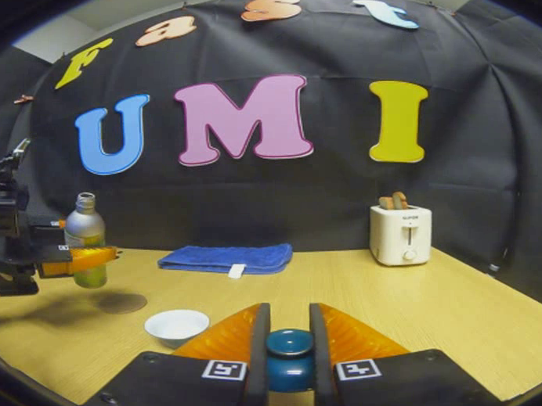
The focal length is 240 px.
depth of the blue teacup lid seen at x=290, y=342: 3.6 inches
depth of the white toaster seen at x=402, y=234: 17.4 inches
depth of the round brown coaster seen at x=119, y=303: 13.4 inches
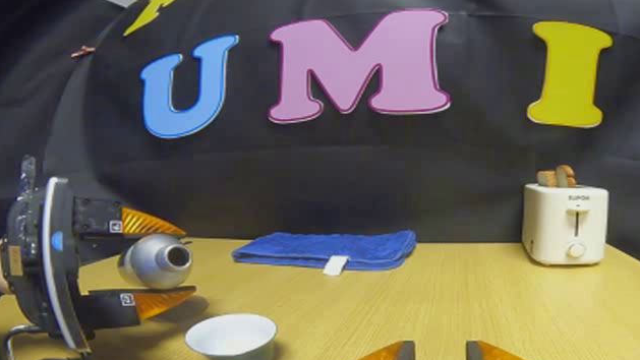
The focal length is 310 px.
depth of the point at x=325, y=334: 11.2 inches
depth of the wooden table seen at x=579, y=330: 7.1 inches
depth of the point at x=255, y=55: 24.6 inches
